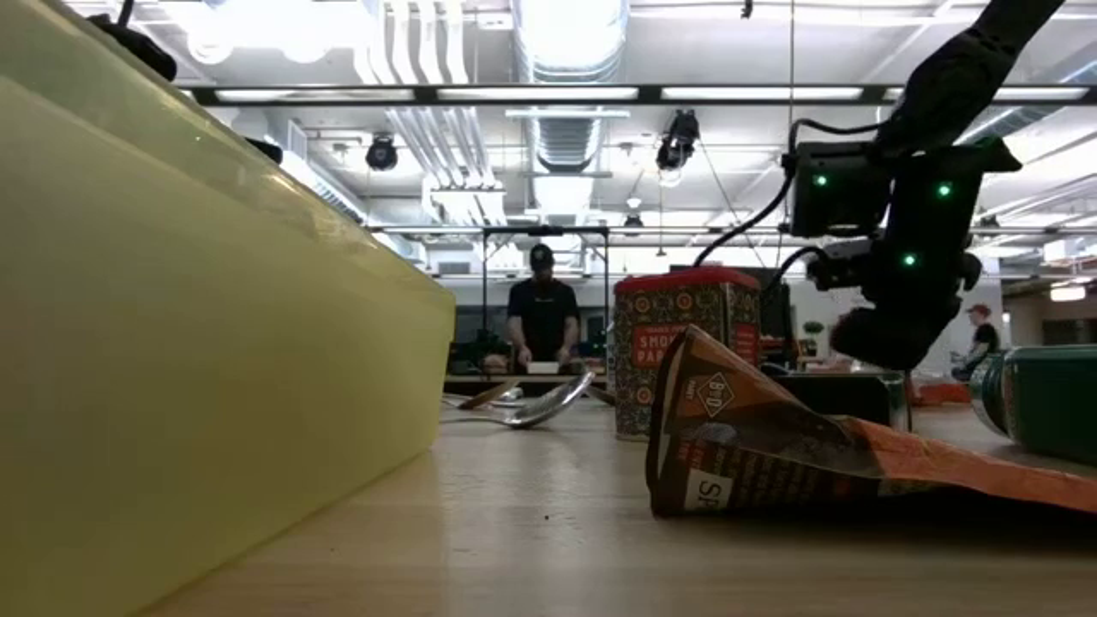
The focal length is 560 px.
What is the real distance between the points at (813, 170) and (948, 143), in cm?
11.2
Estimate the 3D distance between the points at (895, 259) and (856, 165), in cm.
8.6
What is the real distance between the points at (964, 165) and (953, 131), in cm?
3.7
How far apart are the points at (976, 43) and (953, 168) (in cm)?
9.6
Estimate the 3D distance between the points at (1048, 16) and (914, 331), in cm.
24.6
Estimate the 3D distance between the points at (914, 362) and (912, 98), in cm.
19.5
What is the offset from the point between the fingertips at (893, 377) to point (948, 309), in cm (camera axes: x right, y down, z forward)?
2.9, -6.4, -3.2
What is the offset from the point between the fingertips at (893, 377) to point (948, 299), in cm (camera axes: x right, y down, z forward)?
-0.4, -7.3, -7.8
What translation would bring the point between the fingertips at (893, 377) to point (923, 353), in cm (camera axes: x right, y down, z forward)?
-3.8, -3.0, -9.8
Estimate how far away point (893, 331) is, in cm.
42.3
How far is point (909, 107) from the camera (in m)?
0.41
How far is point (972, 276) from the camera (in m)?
0.49
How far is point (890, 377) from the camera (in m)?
0.52
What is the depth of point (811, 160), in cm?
44.8
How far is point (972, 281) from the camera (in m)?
0.49
